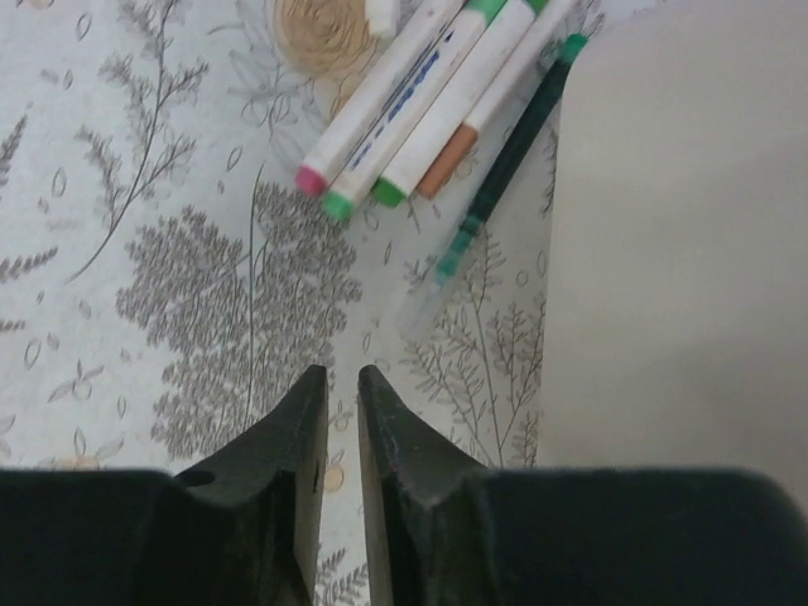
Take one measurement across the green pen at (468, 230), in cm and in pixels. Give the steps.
Physical size: about 14.0 cm
Edge pixels: (409, 335), (580, 36)
Apparent size = sqrt((580 - 409)^2 + (335 - 36)^2) = 344 px
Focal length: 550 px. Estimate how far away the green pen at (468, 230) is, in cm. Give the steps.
Depth = focal length * physical size / apparent size = 550 * 14.0 / 344 = 22.4 cm
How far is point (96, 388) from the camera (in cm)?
19.8
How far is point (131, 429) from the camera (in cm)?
20.4
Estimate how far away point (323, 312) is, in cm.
21.7
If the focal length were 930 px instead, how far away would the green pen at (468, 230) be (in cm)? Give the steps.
Depth = focal length * physical size / apparent size = 930 * 14.0 / 344 = 37.8 cm
